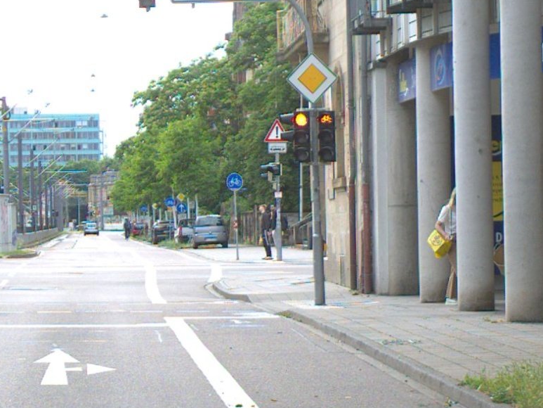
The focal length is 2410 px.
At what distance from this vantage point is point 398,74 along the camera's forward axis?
40.5 m

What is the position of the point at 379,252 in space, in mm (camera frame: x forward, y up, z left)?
(41449, -829, -1847)

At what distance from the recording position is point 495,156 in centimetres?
3289

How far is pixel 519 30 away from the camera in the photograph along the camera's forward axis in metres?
33.5

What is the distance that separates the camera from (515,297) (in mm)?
33141

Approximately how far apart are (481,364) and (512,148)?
1117cm

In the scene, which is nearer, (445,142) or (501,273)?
(501,273)

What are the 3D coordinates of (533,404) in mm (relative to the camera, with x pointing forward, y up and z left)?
(18177, -1488, -1958)

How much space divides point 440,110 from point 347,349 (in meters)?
11.3

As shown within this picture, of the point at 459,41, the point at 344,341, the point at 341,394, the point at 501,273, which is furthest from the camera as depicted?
the point at 459,41

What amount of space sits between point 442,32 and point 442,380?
14.5 m

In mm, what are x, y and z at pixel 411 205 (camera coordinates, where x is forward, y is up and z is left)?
(40425, -36, -2342)

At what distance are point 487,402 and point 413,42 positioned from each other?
19427 mm

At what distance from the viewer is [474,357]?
76.4 feet

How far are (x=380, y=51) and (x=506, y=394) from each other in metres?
22.6

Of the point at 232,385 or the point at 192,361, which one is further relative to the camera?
the point at 192,361

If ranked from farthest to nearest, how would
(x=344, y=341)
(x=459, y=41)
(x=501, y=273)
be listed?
(x=459, y=41), (x=501, y=273), (x=344, y=341)

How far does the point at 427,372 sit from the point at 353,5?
22904 mm

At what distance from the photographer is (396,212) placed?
40668 mm

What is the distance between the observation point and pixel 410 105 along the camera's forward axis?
133 feet

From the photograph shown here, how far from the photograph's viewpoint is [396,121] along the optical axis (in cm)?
4057

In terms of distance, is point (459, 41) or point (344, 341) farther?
point (459, 41)

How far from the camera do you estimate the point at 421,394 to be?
66.4 feet
